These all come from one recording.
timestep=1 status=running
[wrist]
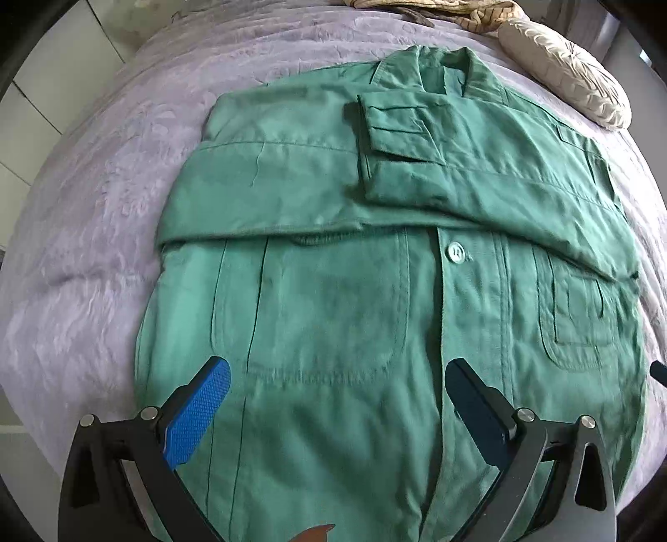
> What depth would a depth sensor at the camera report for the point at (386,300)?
about 17.1cm
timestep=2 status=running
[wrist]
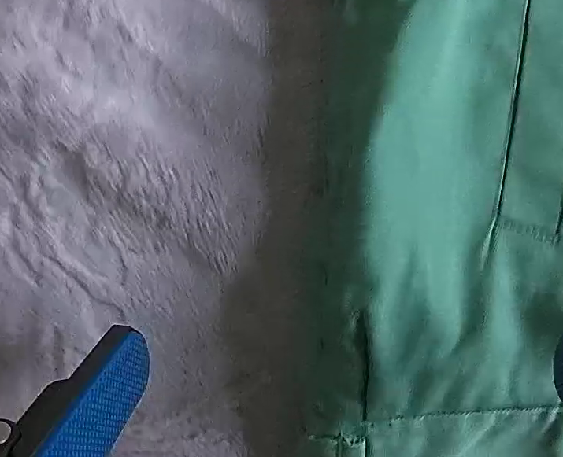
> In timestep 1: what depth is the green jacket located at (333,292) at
about 17.8cm
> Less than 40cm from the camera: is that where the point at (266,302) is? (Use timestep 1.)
yes
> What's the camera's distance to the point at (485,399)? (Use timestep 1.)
about 7.1cm
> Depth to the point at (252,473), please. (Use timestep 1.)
about 13.9cm
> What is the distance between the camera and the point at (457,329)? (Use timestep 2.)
about 12.8cm
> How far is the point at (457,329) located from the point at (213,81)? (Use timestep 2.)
about 9.8cm
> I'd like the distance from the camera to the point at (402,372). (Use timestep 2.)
about 12.5cm
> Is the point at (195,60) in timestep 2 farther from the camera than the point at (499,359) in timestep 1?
no
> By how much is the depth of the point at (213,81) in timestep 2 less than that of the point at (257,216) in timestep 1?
5.7cm
